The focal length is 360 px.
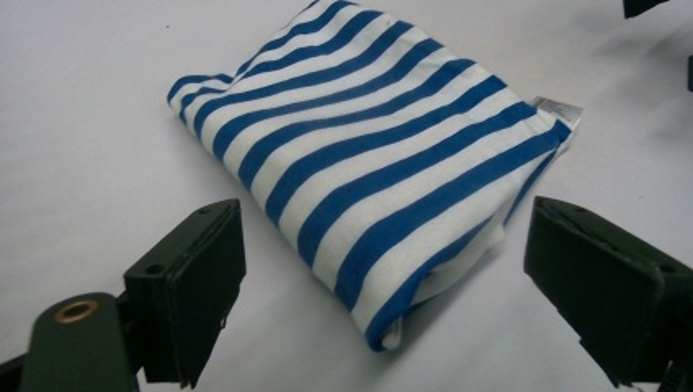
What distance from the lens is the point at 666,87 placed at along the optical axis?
230 mm

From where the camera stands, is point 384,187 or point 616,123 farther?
point 616,123

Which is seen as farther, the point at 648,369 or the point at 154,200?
the point at 154,200

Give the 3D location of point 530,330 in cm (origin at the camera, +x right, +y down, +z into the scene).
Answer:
(6.6, 4.8, 12.7)

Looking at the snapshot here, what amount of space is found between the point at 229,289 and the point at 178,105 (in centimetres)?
12.8

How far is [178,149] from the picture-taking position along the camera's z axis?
16.8 centimetres

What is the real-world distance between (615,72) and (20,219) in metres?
0.340

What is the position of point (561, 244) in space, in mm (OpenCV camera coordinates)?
(49, 11, 80)

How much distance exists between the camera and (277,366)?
0.114 meters

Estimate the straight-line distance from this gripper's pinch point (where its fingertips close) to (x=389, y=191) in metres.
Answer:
0.015

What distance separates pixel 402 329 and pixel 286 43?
0.549ft

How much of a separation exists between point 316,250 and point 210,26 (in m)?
0.196

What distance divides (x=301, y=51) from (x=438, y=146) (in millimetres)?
103

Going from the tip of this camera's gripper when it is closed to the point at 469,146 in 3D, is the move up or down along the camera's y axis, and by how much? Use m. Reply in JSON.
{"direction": "up", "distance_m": 0.028}

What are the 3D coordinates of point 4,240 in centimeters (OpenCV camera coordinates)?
(-13.0, 1.7, 13.4)

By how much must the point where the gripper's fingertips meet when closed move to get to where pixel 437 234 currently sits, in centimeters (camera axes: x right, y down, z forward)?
(2.0, 0.5, 0.1)

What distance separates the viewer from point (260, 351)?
11.7cm

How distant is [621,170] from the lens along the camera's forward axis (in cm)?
18.0

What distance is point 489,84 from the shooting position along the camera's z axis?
0.172 metres

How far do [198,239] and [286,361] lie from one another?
0.202 ft

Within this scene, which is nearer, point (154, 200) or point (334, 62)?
point (154, 200)

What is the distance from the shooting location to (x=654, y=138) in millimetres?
197

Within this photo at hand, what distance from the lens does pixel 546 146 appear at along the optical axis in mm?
159

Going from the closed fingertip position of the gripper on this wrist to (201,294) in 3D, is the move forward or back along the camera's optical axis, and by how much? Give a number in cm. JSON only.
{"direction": "back", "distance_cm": 4.1}

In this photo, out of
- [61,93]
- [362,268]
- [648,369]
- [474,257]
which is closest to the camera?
[648,369]

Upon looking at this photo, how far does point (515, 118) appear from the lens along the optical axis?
16.3 centimetres

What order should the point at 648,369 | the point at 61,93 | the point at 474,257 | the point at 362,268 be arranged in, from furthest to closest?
the point at 61,93 → the point at 474,257 → the point at 362,268 → the point at 648,369
